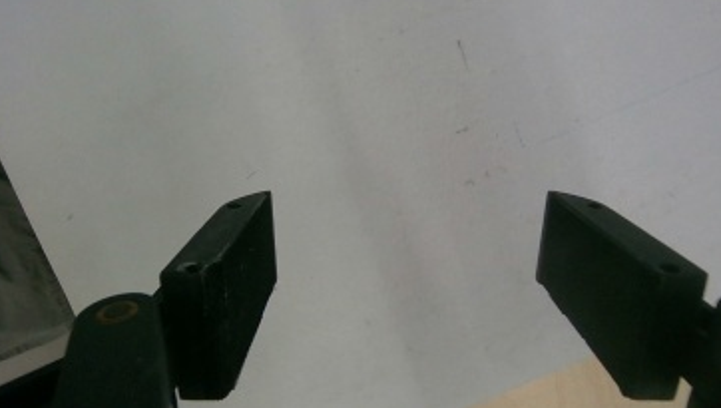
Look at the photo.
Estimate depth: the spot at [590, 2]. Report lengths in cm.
Its depth is about 22.1 cm.

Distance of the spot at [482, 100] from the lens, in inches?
Roughly 8.8 in from the viewpoint.

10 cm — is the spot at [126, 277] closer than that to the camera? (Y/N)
N

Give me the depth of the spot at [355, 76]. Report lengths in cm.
Looks like 22.0 cm.

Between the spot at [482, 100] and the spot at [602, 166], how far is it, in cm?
Roughly 7.5 cm in a straight line.

